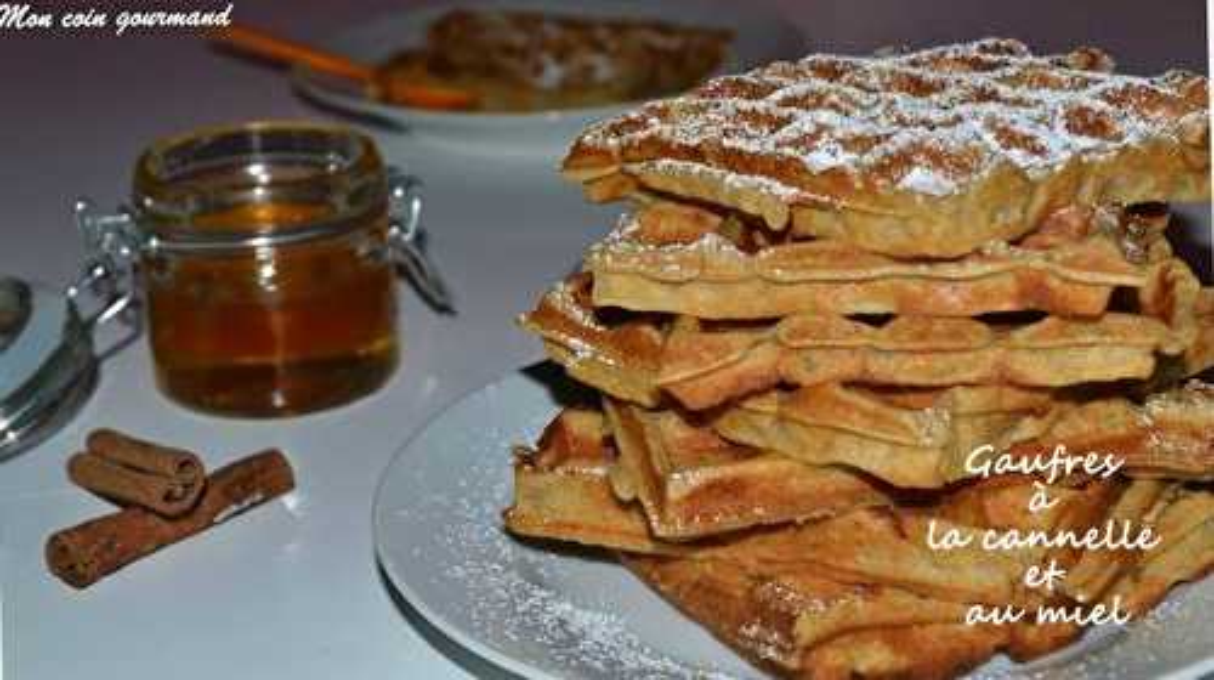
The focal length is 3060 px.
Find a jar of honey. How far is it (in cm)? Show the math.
Position in the image: (263, 265)
Edge pixels: (78, 219), (394, 295)
Size in pixels = √((394 − 78)² + (295 − 219)²) = 325 px
Real size ≈ 8.6 cm
Depth = focal length × real size / size in pixels = 3060 × 8.6 / 325 = 81.0 cm
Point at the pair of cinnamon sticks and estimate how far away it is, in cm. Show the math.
Position in the image: (154, 501)
Edge pixels: (47, 540), (285, 460)
Size in pixels = √((285 − 47)² + (540 − 460)²) = 251 px
Real size ≈ 6.1 cm
Depth = focal length × real size / size in pixels = 3060 × 6.1 / 251 = 74.4 cm
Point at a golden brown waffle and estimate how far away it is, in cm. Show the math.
Position in the image: (914, 146)
Edge pixels: (569, 156), (1205, 132)
Size in pixels = √((1205 − 569)² + (156 − 132)²) = 636 px
Real size ≈ 13.6 cm
Depth = focal length × real size / size in pixels = 3060 × 13.6 / 636 = 65.4 cm
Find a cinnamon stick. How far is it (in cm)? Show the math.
Position in the image: (156, 530)
Edge pixels: (49, 567), (290, 467)
Size in pixels = √((290 − 49)² + (567 − 467)²) = 261 px
Real size ≈ 6.3 cm
Depth = focal length × real size / size in pixels = 3060 × 6.3 / 261 = 73.9 cm
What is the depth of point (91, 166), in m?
1.047
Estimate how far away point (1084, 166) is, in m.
0.642
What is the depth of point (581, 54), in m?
1.115
